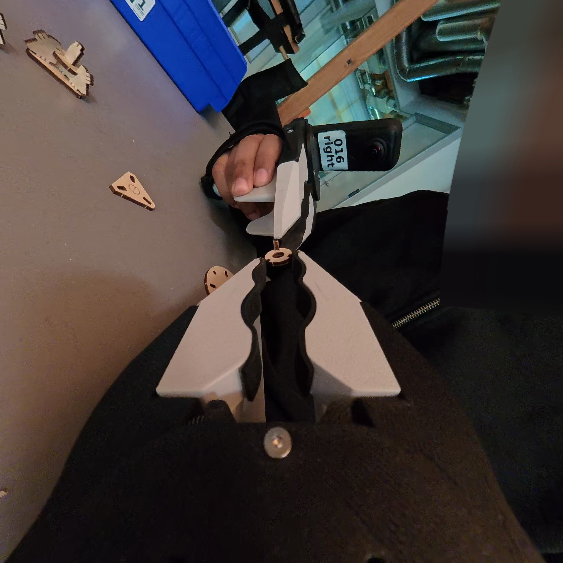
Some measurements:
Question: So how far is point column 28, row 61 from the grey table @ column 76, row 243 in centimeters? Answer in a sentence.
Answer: That's roughly 13.0 centimeters.

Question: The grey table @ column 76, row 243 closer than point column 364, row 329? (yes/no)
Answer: no

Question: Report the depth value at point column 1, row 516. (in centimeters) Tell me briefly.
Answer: Roughly 6.3 centimeters.

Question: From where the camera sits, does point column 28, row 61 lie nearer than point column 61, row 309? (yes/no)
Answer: no

